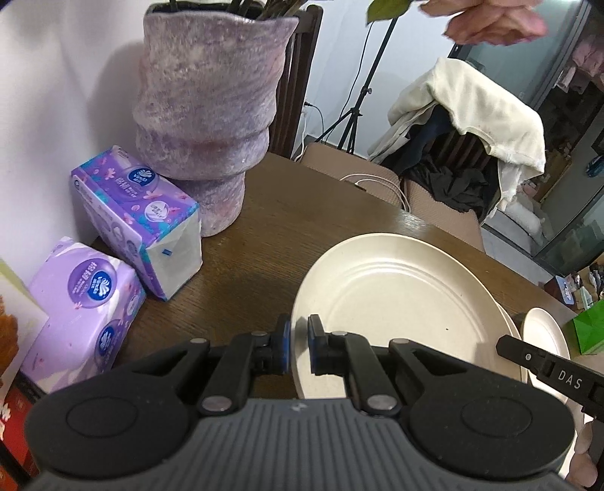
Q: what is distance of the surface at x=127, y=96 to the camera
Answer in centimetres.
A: ~23.1 cm
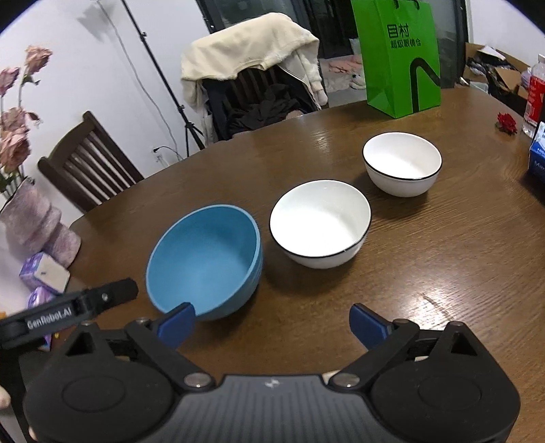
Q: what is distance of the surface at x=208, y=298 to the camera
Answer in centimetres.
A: ~31.4 cm
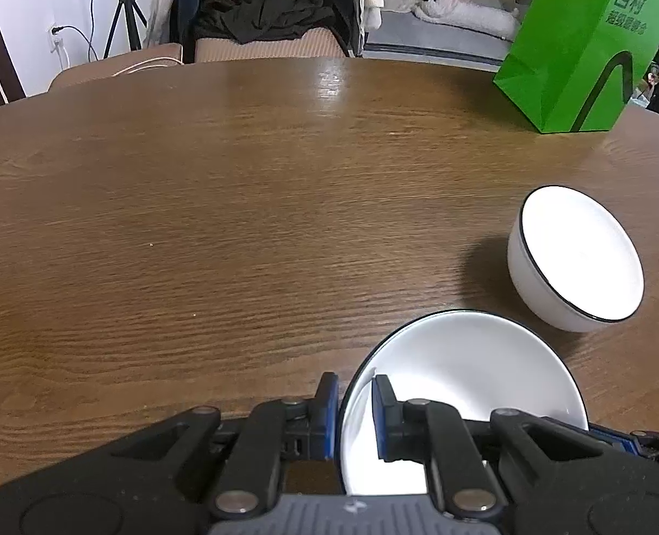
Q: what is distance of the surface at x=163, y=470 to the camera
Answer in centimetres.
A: ~6.4 cm
